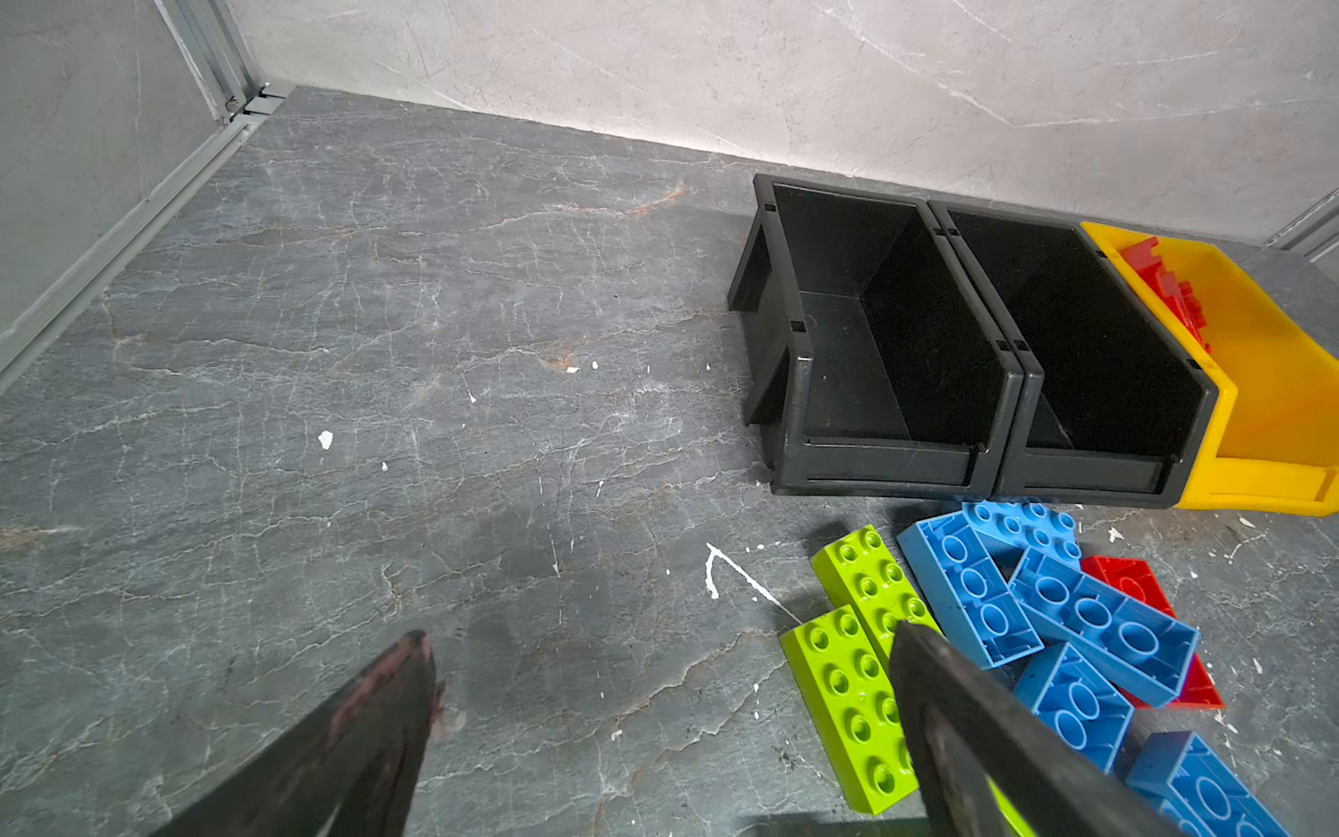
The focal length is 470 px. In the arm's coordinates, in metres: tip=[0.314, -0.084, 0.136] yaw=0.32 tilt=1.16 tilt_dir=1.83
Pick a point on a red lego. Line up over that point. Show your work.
Red lego: pixel (1127, 573)
Going straight down, the gripper lands at: (618, 741)
Offset right in the image ≈ 0.272 m
Offset up in the image ≈ 0.071 m
Image right, in the arm's axes = (cos(yaw), sin(yaw)) = (cos(0.32), sin(0.32)) = (0.949, 0.315)
Image up, in the arm's axes = (-sin(yaw), cos(yaw)) = (-0.315, 0.949)
Move = offset right × image right + offset up × image up = 0.272 × (0.949, 0.315) + 0.071 × (-0.315, 0.949) = (0.236, 0.153) m
Goal = tip + move = (0.314, -0.084) + (0.236, 0.153) = (0.550, 0.069) m
Length of the move = √(0.236² + 0.153²) = 0.281 m
Lined up to begin with (within 0.02 m)? 0.281 ≥ 0.02, so no
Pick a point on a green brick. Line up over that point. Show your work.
Green brick: pixel (858, 570)
Going straight down, the gripper lands at: (618, 741)
Offset right in the image ≈ 0.112 m
Offset up in the image ≈ 0.063 m
Image right, in the arm's axes = (cos(yaw), sin(yaw)) = (cos(0.32), sin(0.32)) = (0.949, 0.315)
Image up, in the arm's axes = (-sin(yaw), cos(yaw)) = (-0.315, 0.949)
Move = offset right × image right + offset up × image up = 0.112 × (0.949, 0.315) + 0.063 × (-0.315, 0.949) = (0.086, 0.095) m
Goal = tip + move = (0.314, -0.084) + (0.086, 0.095) = (0.400, 0.011) m
Length of the move = √(0.086² + 0.095²) = 0.128 m
Lined up to begin with (within 0.02 m)? 0.128 ≥ 0.02, so no
